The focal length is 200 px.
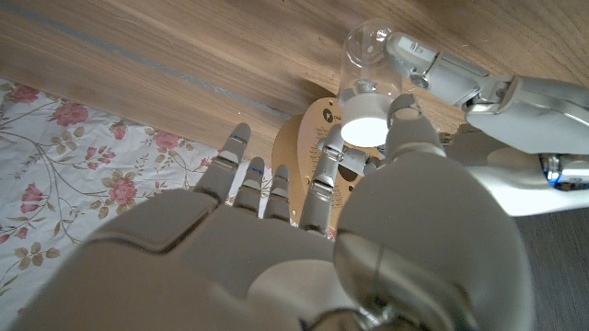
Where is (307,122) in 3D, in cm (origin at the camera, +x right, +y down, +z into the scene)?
(1.3, -6.1, 27.2)

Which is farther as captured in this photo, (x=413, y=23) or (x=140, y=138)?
(x=140, y=138)

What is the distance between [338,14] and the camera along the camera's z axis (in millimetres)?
226

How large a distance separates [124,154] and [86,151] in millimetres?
72

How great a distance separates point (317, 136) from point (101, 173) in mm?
536

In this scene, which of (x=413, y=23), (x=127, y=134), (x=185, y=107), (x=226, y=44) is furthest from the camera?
(x=127, y=134)

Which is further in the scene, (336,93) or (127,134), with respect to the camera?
(127,134)

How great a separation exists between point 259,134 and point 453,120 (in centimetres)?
37.3

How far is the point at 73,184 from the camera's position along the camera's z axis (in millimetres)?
460

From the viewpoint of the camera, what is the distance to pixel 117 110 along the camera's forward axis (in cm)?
48.8

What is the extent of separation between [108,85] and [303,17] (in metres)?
0.419

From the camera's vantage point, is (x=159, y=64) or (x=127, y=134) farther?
(x=127, y=134)

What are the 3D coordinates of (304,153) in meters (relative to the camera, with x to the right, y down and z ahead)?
(0.008, -0.023, 0.258)

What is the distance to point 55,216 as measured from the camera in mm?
436

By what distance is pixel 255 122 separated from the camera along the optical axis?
0.439 meters

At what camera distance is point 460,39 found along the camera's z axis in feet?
0.750

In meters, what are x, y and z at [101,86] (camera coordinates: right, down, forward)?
(-0.395, -0.160, 0.412)

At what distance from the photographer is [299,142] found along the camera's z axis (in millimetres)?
257

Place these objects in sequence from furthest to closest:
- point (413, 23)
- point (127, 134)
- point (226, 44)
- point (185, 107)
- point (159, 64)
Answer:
point (127, 134) > point (185, 107) > point (159, 64) > point (226, 44) > point (413, 23)

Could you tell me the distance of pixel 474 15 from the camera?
20.6cm

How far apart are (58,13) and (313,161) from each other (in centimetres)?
39.6

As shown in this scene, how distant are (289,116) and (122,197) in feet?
1.443

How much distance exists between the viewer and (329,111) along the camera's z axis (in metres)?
0.305
